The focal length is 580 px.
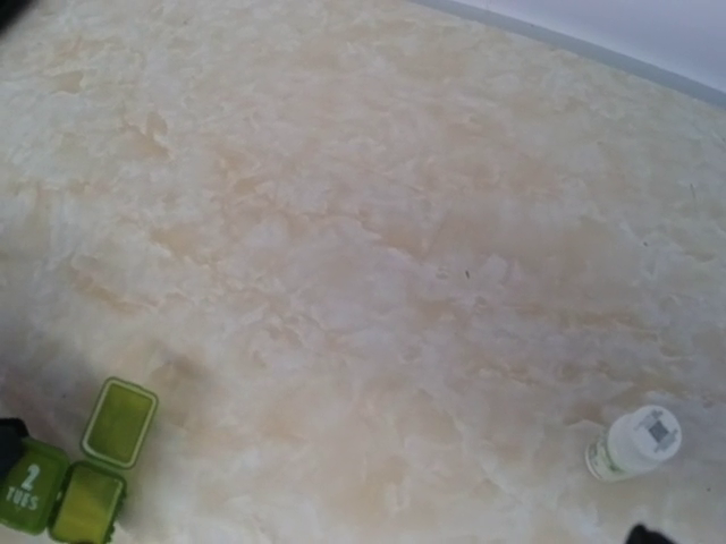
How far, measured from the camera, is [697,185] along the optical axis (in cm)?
34.9

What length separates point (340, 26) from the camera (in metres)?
0.441

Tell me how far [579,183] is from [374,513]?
0.236 m

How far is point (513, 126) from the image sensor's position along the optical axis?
1.249 ft

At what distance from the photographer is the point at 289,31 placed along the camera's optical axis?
0.444 meters

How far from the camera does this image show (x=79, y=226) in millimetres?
369

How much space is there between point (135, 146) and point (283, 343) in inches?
7.63

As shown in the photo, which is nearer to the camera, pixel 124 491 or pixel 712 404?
pixel 124 491

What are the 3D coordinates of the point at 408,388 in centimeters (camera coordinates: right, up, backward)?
(2.7, -6.1, -30.2)

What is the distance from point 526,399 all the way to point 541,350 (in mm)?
29

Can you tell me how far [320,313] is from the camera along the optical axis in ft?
1.071

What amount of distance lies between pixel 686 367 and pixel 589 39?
272mm

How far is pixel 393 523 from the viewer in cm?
27.1

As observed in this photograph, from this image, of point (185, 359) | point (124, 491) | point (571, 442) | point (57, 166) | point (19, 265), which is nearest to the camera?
point (124, 491)

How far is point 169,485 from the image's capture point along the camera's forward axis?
0.938ft

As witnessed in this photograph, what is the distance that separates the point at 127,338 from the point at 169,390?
0.044m

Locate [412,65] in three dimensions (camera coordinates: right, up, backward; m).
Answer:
(0.041, 0.154, -0.415)

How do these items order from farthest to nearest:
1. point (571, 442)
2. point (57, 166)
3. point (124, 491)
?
point (57, 166) > point (571, 442) > point (124, 491)

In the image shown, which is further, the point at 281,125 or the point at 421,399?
the point at 281,125

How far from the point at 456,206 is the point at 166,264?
0.183 m

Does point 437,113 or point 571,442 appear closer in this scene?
point 571,442

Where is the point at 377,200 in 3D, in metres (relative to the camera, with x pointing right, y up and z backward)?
(0.012, 0.045, -0.360)

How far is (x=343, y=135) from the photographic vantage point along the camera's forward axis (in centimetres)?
38.7
